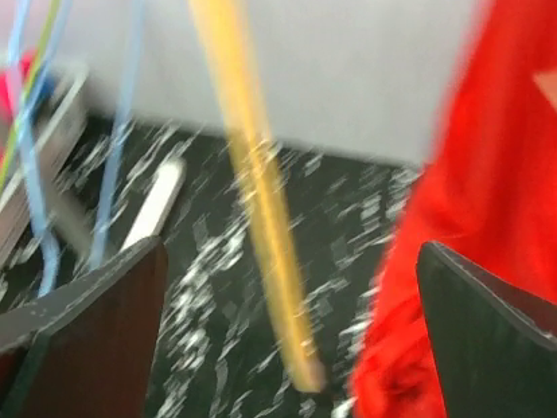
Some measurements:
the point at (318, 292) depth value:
65.0 cm
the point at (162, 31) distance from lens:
67.3 cm
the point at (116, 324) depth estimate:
11.2 cm
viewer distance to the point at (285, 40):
62.0 cm
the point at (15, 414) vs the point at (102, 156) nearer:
The point at (15, 414)
